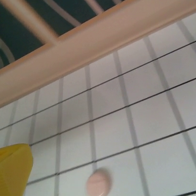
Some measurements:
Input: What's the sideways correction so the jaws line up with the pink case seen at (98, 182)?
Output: 4.6cm to the left
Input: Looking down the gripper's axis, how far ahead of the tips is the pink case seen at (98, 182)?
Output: 17.9cm
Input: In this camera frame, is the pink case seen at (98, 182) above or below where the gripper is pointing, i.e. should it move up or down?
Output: Down
